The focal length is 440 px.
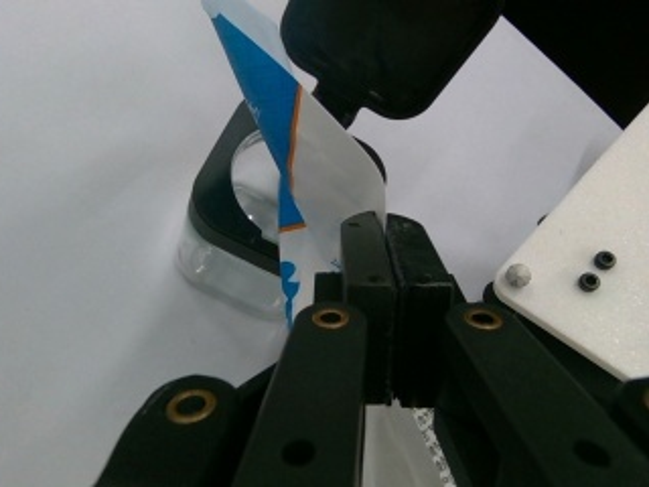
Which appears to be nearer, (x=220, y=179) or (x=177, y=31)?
(x=220, y=179)

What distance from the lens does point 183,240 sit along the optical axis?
238 millimetres

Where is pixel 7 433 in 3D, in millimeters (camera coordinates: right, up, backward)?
(-131, -78, -183)

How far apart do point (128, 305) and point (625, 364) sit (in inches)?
8.04

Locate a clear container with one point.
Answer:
(218, 252)

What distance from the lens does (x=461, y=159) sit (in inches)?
13.59

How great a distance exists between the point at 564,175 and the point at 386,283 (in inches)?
14.74

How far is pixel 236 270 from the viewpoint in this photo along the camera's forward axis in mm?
237

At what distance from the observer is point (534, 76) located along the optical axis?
42.8cm

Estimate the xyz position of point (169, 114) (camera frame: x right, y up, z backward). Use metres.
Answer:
(-0.093, 0.077, -0.265)

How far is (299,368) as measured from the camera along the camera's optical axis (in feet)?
0.207

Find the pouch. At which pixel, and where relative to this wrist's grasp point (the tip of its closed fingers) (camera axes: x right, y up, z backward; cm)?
[311, 173], offset (-1.6, 2.2, -1.7)

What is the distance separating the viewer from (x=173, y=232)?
0.240 meters

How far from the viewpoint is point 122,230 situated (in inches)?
9.06

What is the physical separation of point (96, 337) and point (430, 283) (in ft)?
0.598

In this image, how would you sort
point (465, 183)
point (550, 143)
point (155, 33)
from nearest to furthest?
point (155, 33) → point (465, 183) → point (550, 143)

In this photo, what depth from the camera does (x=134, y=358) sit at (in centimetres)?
21.1

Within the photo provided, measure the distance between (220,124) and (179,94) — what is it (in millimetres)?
30
